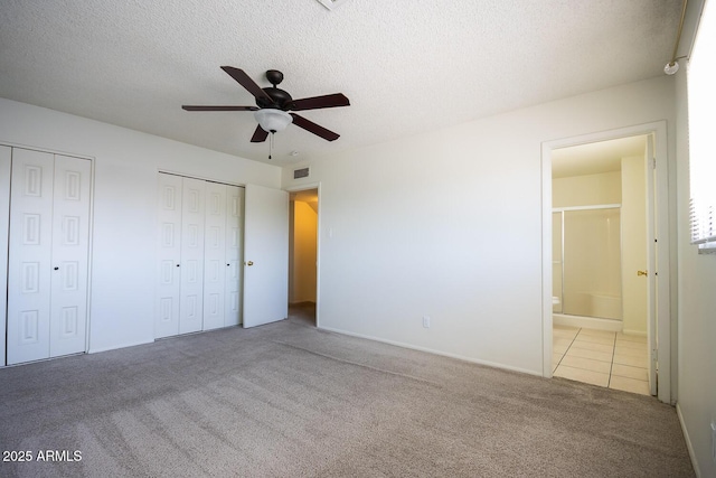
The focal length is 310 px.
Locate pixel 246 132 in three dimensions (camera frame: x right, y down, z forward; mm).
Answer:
(-1304, -1245, 3602)

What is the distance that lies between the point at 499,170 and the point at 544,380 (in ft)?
6.42

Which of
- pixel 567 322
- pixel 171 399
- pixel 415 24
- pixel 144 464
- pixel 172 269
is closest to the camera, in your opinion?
pixel 144 464

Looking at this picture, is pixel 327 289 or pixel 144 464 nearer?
pixel 144 464

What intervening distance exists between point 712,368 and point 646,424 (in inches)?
40.3

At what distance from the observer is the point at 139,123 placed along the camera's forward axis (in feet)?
11.3

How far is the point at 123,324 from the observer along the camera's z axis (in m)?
3.55

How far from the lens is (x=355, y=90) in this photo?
266 centimetres

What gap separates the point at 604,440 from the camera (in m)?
1.84

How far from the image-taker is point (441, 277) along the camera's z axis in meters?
3.39

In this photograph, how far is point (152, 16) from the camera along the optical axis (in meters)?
1.83

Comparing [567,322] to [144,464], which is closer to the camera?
[144,464]

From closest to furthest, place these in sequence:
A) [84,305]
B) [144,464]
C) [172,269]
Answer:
[144,464] < [84,305] < [172,269]

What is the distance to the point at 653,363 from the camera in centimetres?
241

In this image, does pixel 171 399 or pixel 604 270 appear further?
pixel 604 270

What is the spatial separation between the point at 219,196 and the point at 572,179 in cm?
570

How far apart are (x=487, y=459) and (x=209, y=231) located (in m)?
4.12

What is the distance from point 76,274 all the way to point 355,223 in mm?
3136

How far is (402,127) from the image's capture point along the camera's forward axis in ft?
11.3

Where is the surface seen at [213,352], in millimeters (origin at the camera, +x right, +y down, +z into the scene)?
(-1595, 1244, 3385)

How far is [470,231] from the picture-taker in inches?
126

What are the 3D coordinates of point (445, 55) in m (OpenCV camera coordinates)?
(0.62, -1.30, 2.17)

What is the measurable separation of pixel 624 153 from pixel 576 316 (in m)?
2.44
